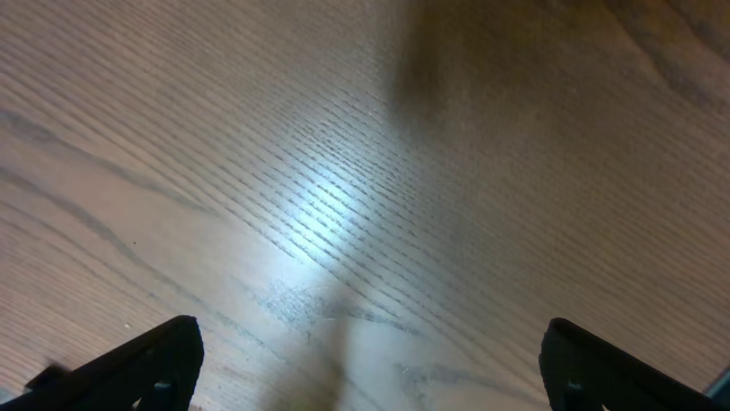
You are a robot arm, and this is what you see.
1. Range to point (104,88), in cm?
20.5 cm.
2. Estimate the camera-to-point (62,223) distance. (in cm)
24.1 cm.
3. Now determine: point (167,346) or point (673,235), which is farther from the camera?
Point (673,235).
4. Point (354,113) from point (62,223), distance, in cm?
20.9 cm.
